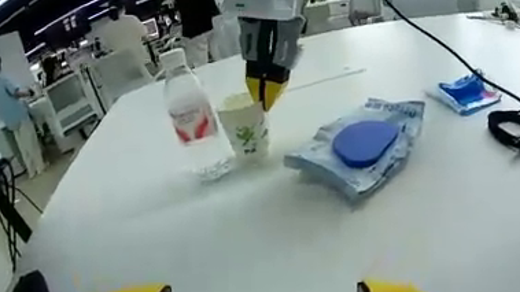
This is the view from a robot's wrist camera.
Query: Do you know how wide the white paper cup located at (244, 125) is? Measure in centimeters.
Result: My estimate is 5.4 centimeters.
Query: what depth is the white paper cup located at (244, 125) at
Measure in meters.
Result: Estimated at 0.369 meters.
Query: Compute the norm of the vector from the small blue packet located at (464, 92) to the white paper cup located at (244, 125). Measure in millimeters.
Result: The distance is about 378 millimeters.
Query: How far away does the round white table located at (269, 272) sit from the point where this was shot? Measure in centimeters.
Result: About 24.3 centimeters.
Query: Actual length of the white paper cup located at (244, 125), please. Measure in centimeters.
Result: Approximately 9.9 centimeters.
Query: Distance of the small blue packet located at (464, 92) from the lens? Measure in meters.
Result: I'd say 0.404 meters.
